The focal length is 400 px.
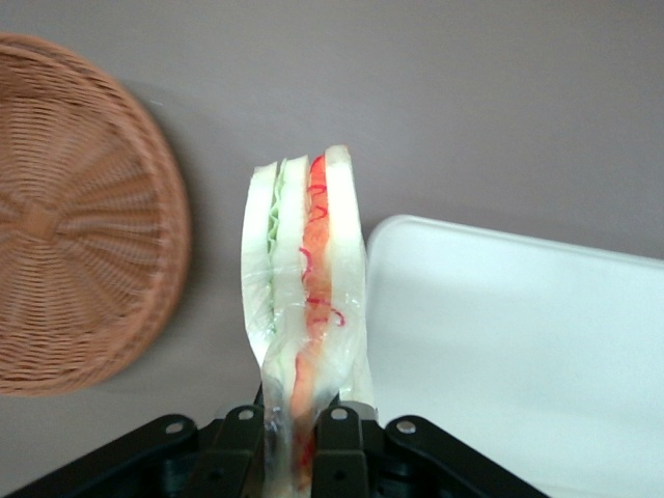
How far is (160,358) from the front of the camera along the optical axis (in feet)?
1.285

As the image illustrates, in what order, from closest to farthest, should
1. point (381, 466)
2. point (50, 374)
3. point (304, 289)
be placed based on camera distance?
point (381, 466), point (304, 289), point (50, 374)

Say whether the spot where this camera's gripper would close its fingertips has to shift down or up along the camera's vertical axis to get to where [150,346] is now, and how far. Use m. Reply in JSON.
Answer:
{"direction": "down", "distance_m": 0.037}

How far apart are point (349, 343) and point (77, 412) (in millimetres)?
393

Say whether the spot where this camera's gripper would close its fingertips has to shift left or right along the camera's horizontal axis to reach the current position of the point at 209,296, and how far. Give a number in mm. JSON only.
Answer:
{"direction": "left", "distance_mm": 108}

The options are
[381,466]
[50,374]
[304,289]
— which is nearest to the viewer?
[381,466]

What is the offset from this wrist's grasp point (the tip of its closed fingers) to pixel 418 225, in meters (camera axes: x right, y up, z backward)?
(0.090, 0.079, -0.210)

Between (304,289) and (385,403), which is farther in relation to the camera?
(385,403)

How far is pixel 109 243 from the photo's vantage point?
36.2 centimetres

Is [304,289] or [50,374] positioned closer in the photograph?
[304,289]

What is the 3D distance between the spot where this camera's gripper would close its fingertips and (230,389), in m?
0.263

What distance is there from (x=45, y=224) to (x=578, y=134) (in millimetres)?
491

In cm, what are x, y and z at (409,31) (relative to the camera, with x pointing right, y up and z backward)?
(6.6, 19.7, -35.4)

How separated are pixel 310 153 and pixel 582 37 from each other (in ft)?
0.857

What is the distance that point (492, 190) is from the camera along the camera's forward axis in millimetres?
372

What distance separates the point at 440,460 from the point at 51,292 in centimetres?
39.9

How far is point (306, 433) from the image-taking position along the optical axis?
12.1 cm

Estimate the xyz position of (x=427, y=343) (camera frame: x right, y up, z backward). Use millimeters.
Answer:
(90, -87, -390)

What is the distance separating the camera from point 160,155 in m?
0.311

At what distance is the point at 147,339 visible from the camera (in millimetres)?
332

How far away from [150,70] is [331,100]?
163 mm

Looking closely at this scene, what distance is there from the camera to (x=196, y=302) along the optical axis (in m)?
0.384

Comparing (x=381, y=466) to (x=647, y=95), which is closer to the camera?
(x=381, y=466)

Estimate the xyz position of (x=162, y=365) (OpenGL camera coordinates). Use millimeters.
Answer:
(-169, -109, -393)

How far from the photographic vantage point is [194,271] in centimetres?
38.0

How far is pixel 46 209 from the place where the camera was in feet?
1.177

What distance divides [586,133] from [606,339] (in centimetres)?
19.8
